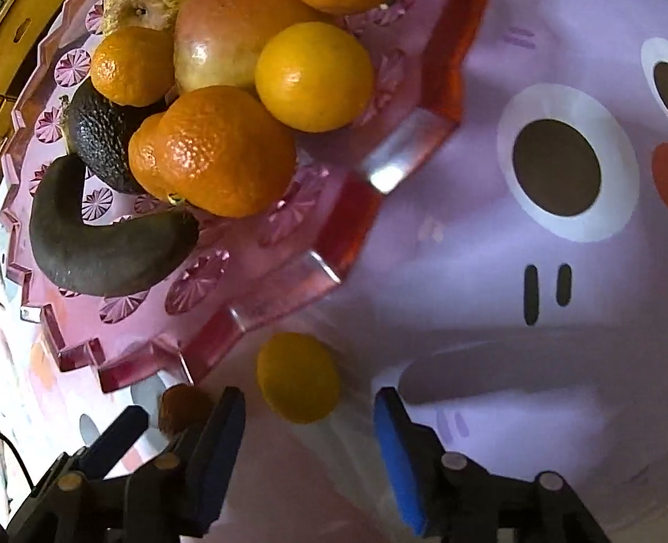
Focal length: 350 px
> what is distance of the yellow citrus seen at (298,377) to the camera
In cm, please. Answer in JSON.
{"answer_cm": 11.9}
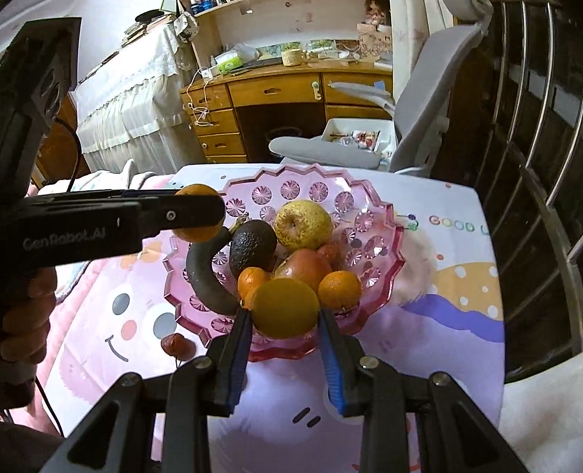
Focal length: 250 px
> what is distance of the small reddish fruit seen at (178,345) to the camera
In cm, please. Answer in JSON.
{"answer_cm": 24.9}
